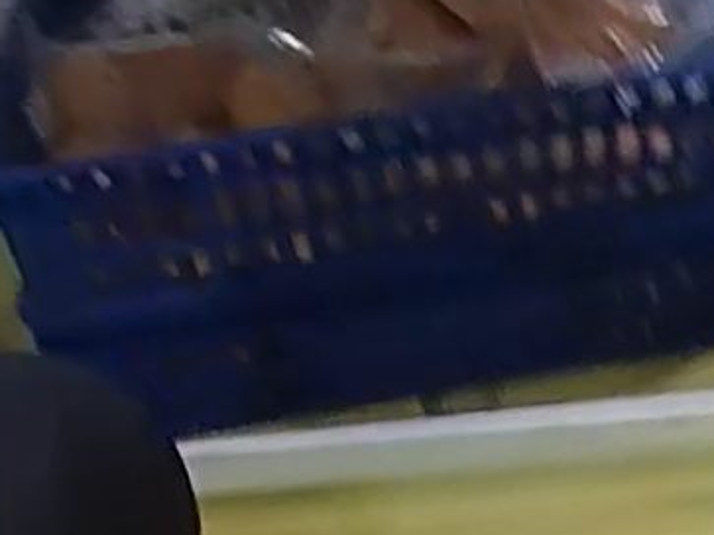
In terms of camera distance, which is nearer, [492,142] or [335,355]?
[492,142]

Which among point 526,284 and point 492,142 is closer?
point 492,142

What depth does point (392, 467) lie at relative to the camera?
29.47 inches

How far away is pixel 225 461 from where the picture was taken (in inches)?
28.96

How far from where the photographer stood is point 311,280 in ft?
2.900

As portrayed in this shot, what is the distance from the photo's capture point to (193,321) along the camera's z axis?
2.949ft

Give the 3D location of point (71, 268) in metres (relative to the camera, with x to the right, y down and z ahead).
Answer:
(-0.206, 0.000, 0.855)

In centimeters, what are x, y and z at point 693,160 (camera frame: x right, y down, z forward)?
(24.6, -7.8, 81.9)

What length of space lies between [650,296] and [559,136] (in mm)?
166

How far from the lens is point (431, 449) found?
74.5cm

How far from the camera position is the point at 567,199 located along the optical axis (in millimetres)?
850

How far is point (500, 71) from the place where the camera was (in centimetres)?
82.9

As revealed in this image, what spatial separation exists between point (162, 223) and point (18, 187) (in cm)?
9.9

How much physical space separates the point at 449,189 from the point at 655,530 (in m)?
0.293

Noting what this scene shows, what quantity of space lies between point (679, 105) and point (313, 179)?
26.8cm

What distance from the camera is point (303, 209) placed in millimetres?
832

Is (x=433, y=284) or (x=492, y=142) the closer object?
(x=492, y=142)

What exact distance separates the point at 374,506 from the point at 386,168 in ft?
0.833

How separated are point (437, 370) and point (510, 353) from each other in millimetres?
61

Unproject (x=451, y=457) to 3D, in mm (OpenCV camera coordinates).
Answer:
(62, 123, 747)

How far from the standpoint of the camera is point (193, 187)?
810 millimetres
